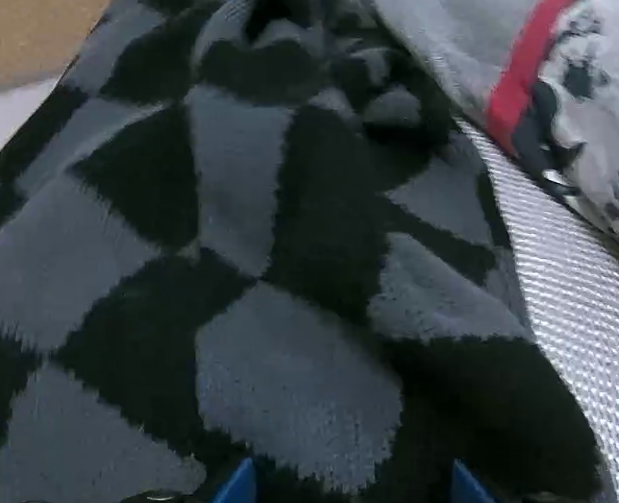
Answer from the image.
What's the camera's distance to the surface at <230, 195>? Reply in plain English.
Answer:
The camera is 0.204 metres from the surface at <230, 195>.
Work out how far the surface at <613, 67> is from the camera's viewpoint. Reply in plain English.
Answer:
About 0.218 metres.
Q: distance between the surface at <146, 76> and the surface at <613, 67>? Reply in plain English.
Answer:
Roughly 0.216 metres.
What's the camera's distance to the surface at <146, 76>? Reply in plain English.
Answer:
0.275 metres, roughly.
